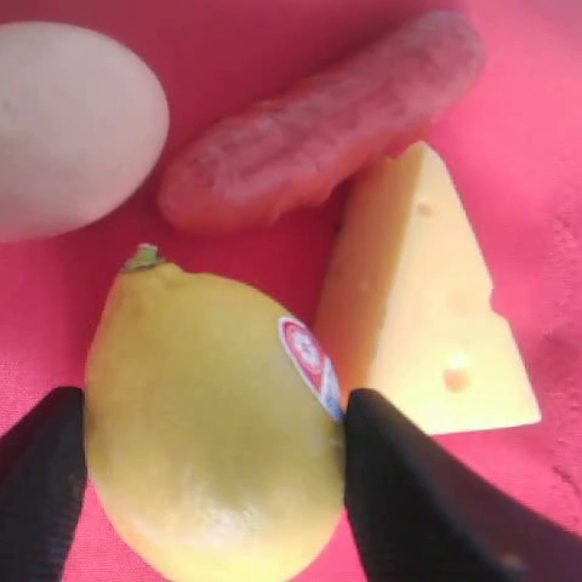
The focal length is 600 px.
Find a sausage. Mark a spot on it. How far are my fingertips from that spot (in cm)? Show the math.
Where the fingertips would meet: pixel (219, 434), depth ≈ 12.0 cm
Sausage: pixel (323, 121), depth ≈ 13.6 cm
Forward = object depth - fingertip depth = 13.6 - 12.0 = 1.6 cm
Right of the fingertips ≈ 2.4 cm
Down from the fingertips ≈ -6.7 cm
Distance = √(forward² + right² + down²) = √(1.6² + 2.4² + (-6.7)²) = 7.3 cm
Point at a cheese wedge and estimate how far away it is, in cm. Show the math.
Position in the image: (426, 304)
Edge pixels: (358, 184), (452, 432)
Span in the image = √((452 - 358)² + (432 - 184)²) = 265 px
True span ≈ 6.3 cm
Distance from the camera = focal length × true span / span in the image = 600 × 6.3 / 265 = 14.3 cm
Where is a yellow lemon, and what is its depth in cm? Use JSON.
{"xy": [214, 424], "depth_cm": 10.0}
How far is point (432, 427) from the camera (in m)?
0.136
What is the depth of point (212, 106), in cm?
15.3
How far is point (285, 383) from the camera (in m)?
0.105
